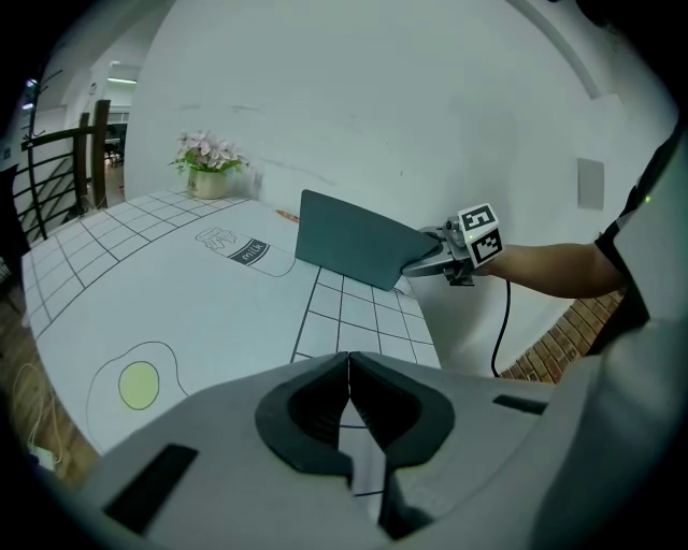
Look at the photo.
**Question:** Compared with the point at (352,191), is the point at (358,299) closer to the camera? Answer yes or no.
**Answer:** yes

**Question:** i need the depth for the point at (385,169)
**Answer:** 43.2 cm

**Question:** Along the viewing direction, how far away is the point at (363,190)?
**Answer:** 46.9 cm

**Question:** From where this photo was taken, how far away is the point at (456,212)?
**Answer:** 46.5 cm

